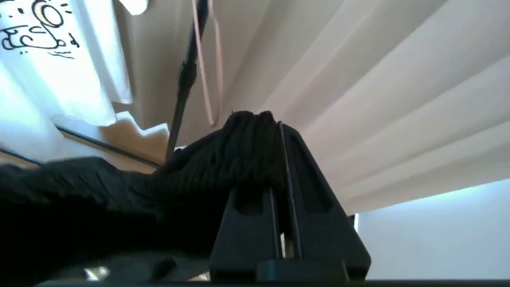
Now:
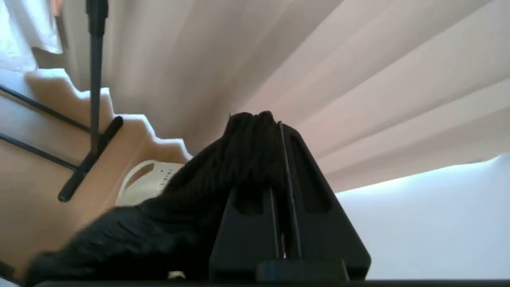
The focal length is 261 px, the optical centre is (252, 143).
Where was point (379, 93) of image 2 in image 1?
[447, 106]
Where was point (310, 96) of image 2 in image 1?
[370, 115]
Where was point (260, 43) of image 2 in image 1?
[318, 74]
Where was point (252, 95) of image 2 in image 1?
[309, 119]
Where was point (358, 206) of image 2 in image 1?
[426, 214]
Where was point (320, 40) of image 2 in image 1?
[382, 66]
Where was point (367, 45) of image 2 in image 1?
[433, 64]
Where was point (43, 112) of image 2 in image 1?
[115, 154]
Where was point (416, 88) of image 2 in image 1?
[489, 98]
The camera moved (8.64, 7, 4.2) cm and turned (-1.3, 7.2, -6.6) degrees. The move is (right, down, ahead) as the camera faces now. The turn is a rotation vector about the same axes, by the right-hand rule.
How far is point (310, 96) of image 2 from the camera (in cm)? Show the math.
Same point in image 1: (370, 115)
Lens distortion: small
Without the rotation = (370, 115) rotated by (1.3, -7.2, 6.6) degrees = (335, 122)
Shift in y = 122 - 96 = 26 px
Pixels from centre = 122 - 143 = -21 px
Depth = (focal length * move down - pixels from centre * move ahead) / shift = (261 * 7 - (-21) * 4.2) / 26 = (1827 - (-88.2)) / 26 = 1915.2 / 26 = 73.7 cm
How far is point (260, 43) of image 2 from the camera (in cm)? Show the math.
Same point in image 1: (318, 74)
Lens distortion: small
Without the rotation = (318, 74) rotated by (1.3, -7.2, 6.6) degrees = (292, 76)
Shift in y = 76 - 43 = 33 px
Pixels from centre = 76 - 143 = -67 px
Depth = (focal length * move down - pixels from centre * move ahead) / shift = (261 * 7 - (-67) * 4.2) / 33 = (1827 - (-281.4)) / 33 = 2108.4 / 33 = 63.9 cm
